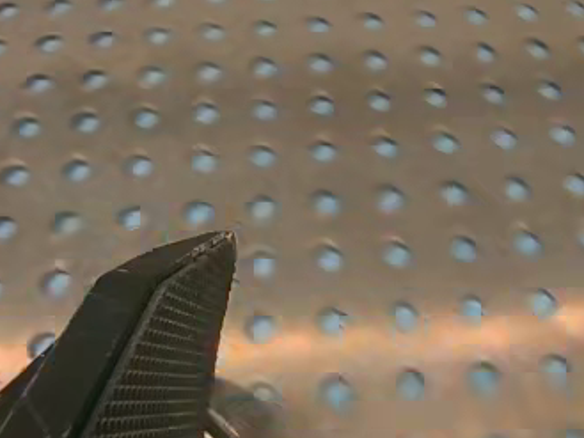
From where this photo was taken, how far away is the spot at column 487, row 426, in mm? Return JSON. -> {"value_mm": 170}
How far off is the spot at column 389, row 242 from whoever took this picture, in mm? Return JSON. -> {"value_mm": 198}
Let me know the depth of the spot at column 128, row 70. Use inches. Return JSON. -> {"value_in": 9.3}
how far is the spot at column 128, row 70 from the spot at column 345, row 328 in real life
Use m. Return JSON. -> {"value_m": 0.115}
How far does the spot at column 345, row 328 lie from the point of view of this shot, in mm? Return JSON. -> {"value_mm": 186}
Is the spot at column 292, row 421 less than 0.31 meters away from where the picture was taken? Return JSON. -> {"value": true}
